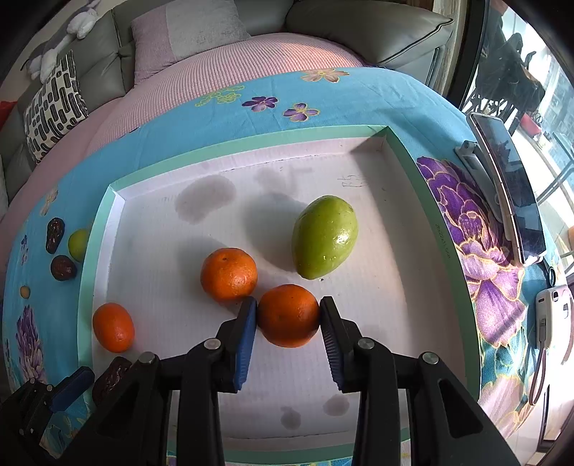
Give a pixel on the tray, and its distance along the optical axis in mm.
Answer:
(251, 143), 175 mm

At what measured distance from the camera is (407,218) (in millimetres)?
156

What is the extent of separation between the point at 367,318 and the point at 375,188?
4.17 inches

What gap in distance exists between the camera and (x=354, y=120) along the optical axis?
0.703 feet

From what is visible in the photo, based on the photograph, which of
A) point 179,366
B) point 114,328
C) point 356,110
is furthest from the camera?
point 356,110

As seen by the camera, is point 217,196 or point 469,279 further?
point 217,196

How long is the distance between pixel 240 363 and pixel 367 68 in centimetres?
47.7

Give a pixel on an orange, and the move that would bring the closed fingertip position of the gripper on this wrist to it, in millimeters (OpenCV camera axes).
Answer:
(288,315), offset (0, -1, -20)

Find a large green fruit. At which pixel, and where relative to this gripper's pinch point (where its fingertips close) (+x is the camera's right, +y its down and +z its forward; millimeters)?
(324, 237), offset (21, -42, -8)

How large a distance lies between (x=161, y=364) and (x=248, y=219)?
12.4cm

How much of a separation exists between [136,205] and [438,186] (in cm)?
30.5

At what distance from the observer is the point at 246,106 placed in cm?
25.0

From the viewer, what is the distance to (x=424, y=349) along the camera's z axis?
11.6 cm

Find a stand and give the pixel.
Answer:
(480, 173)

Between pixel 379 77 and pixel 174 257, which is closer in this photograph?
pixel 174 257

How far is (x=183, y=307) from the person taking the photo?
0.478 feet

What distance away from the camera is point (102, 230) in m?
0.166

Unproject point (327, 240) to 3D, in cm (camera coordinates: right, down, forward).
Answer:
(2.3, -0.3, 12.1)

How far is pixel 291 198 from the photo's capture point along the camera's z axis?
17.4cm

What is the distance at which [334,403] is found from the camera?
11.1 centimetres

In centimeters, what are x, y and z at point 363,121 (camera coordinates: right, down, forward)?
(8.9, -14.3, 21.2)
